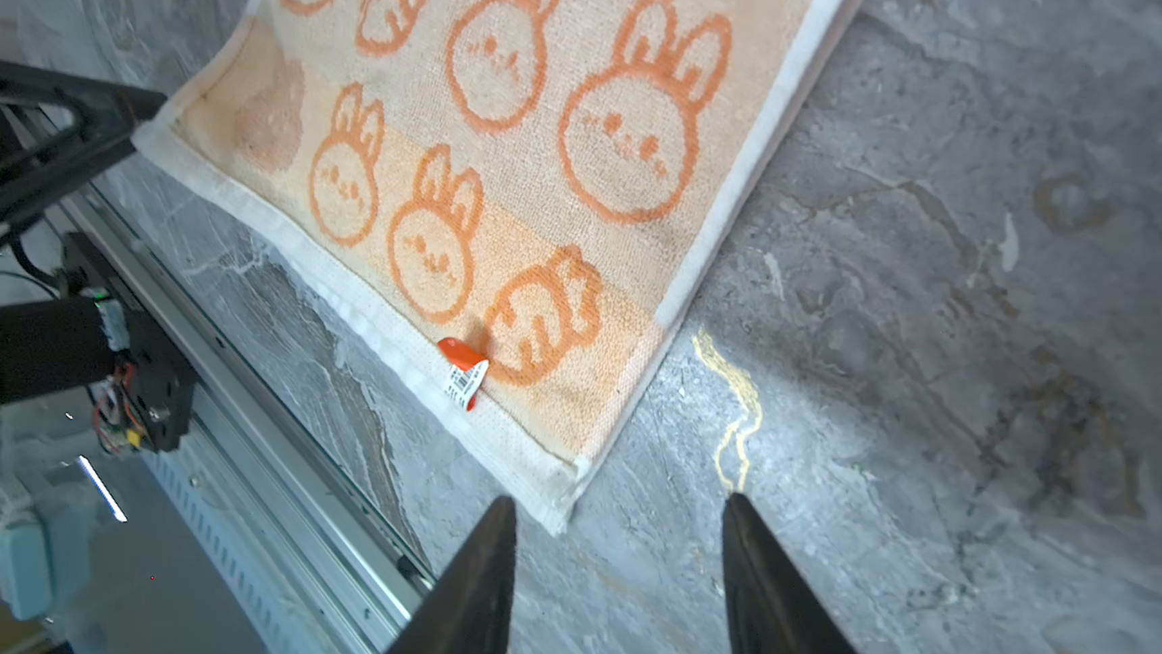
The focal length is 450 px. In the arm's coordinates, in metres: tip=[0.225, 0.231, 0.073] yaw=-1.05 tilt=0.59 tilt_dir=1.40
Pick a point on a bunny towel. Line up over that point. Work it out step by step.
Bunny towel: pixel (493, 105)
Spot straight below the gripper: (699, 405)
Offset right in the image ≈ -0.076 m
Offset up in the image ≈ 0.095 m
Image right, in the arm's axes = (cos(yaw), sin(yaw)) = (cos(-1.05), sin(-1.05)) = (0.498, -0.867)
Image up, in the arm's axes = (-sin(yaw), cos(yaw)) = (0.867, 0.498)
Move = offset right × image right + offset up × image up = -0.076 × (0.498, -0.867) + 0.095 × (0.867, 0.498) = (0.045, 0.113) m
New position = tip + move = (0.225, 0.231) + (0.045, 0.113) = (0.270, 0.344) m
Distance to move = √(0.045² + 0.113²) = 0.122 m
Lined up before the move (within 0.02 m)? 0.122 ≥ 0.02, so no
